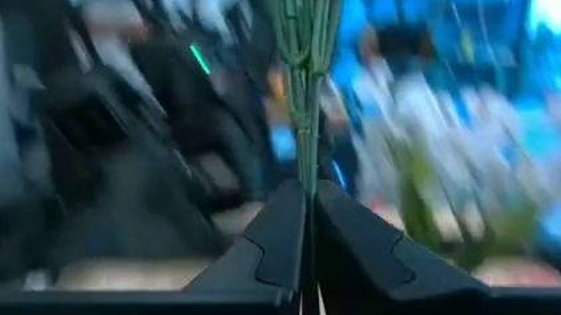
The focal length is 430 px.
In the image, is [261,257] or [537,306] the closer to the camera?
[537,306]

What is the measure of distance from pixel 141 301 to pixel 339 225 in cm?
5.1

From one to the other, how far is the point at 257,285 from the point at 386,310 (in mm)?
18

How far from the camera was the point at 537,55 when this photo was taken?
430.4 cm

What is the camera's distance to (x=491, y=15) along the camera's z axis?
4281mm

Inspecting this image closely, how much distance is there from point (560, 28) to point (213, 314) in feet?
17.059

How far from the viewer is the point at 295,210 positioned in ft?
0.283

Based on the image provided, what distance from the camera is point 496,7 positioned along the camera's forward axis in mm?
4259

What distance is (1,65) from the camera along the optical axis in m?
3.083

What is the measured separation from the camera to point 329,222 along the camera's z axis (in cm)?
8.5

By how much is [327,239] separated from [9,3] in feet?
11.861

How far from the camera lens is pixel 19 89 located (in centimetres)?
306.0

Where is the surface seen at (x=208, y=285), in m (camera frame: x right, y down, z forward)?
(-0.010, 0.017, 0.060)

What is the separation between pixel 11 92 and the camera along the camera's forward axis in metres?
3.077

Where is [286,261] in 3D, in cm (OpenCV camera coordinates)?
(0.1, 1.6, 6.7)

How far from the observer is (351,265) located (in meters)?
0.072

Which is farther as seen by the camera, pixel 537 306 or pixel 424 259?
pixel 424 259

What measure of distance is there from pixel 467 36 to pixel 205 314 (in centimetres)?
488.7

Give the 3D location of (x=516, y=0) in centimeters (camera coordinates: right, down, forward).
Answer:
(236.3, -157.1, 422.4)
